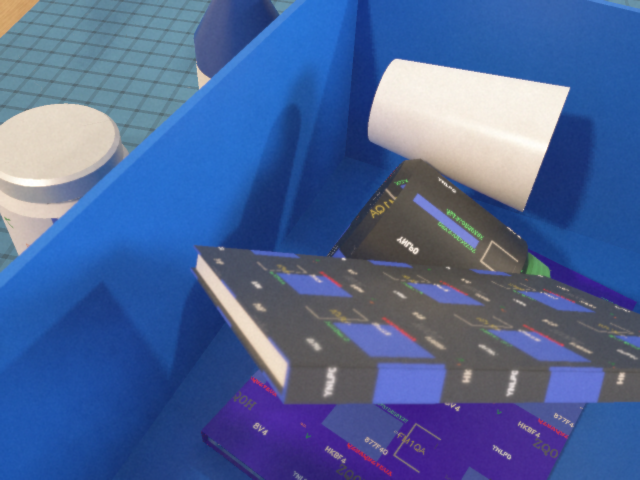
Query: At what distance from the camera does the spot at [135, 43] appear? Give it in millimetres. Use a full sentence.
Result: Along the camera's viewing axis, the spot at [135, 43] is 644 mm out.
Query: Hey, which is nearer the camera, the book near [419, 331] or the cup near [468, 125]? Use a full sentence.
Result: Of the book near [419, 331] and the cup near [468, 125], the shallower in depth is the book.
Query: What's the straight distance from the cup near [468, 125] over to the spot at [280, 306]? Give it in millimetres. Use a full sentence.
Result: From the cup near [468, 125] to the spot at [280, 306] it is 183 mm.
Query: How far off is the spot at [446, 252] from whoever took this picture? Give it in millimetres. Use a full sentence.
Result: The camera is separated from the spot at [446, 252] by 319 mm.
Query: Range to the spot at [532, 429]? Give it in millimetres. Tell me briefly.
Result: The spot at [532, 429] is at a depth of 361 mm.
